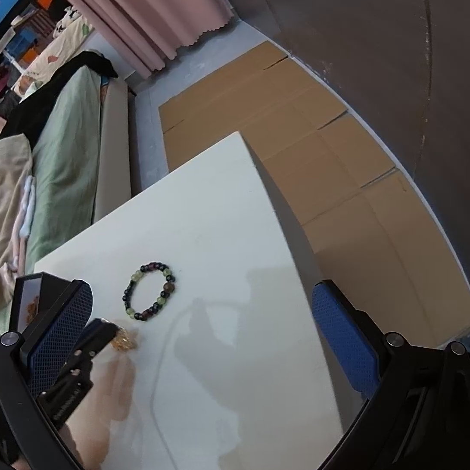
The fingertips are 0.09m off the table.
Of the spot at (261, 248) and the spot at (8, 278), the spot at (261, 248) is lower.
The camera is 0.20m above the table.
